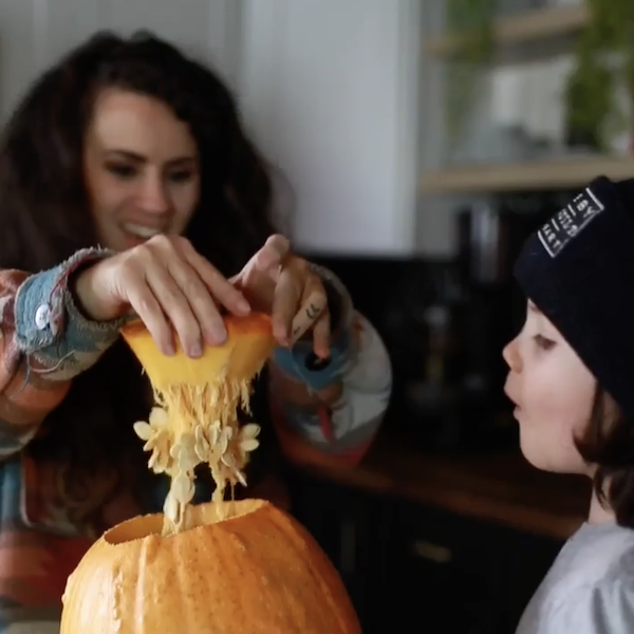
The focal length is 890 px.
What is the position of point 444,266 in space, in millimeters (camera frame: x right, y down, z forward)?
(273, -108, 1907)

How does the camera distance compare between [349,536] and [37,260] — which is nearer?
[37,260]

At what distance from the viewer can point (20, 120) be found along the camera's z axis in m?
1.02

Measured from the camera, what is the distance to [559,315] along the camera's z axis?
67cm

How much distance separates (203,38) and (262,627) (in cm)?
194

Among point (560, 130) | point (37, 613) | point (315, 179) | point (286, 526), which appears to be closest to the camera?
point (286, 526)

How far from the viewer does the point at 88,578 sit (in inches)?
22.8

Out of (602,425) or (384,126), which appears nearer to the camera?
(602,425)

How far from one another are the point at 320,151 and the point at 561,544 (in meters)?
1.13

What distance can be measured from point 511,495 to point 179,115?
934mm

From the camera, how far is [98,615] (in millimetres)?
561

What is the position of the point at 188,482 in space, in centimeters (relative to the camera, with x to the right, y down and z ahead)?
(-8, 11, 58)

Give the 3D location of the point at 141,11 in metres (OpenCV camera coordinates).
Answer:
(-0.42, -0.74, 2.14)

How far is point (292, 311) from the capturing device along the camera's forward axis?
665 millimetres

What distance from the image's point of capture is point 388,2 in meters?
1.98

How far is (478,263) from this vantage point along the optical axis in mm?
1972

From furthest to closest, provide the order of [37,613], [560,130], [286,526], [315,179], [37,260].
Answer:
[315,179], [560,130], [37,260], [37,613], [286,526]

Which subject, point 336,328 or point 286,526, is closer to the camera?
point 286,526

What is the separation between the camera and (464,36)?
6.01 ft

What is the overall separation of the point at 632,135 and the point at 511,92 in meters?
0.37

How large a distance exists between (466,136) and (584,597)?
1.41 meters

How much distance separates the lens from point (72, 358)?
2.07 ft

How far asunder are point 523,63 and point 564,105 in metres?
0.20
